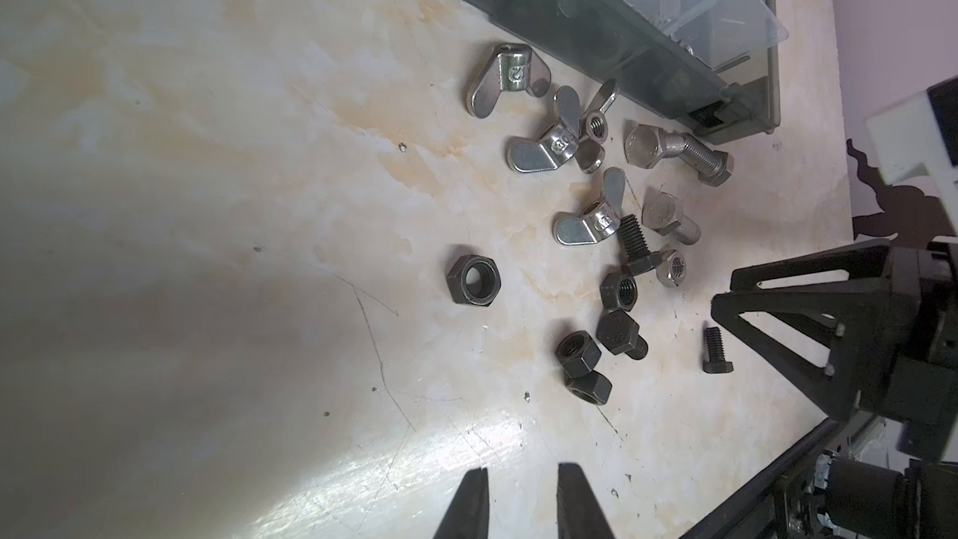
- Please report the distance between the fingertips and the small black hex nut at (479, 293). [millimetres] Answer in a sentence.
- The gap between the jaw tips and the small black hex nut at (479, 293) is about 86 millimetres.
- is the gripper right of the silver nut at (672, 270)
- No.
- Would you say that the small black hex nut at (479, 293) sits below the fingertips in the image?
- No.
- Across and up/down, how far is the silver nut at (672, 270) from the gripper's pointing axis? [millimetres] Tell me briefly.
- You'd move 108 millimetres right and 23 millimetres down.
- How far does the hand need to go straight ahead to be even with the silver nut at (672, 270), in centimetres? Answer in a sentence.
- The approach depth from the fingertips to the silver nut at (672, 270) is about 17.2 centimetres.
